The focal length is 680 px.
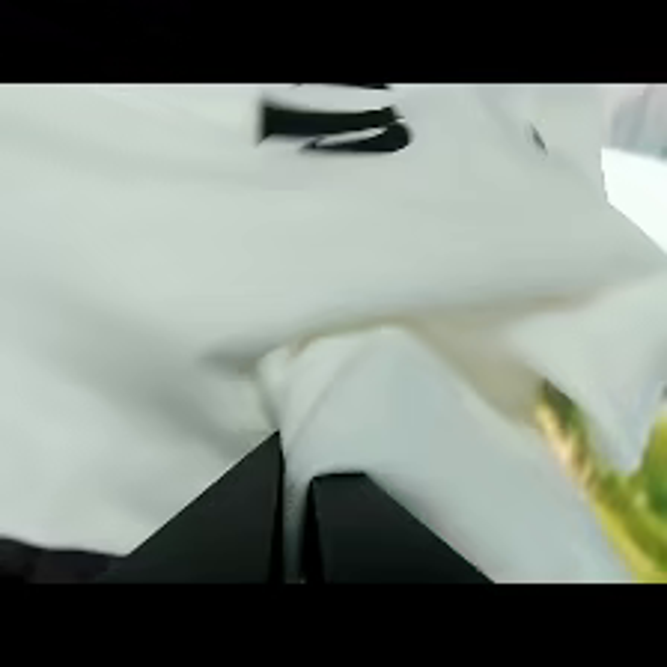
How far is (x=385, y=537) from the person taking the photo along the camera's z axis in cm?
14.2

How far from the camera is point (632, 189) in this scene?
421 millimetres

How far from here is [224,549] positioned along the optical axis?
0.427 feet

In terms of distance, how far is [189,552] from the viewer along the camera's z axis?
0.414 feet

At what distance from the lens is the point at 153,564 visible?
0.127 m
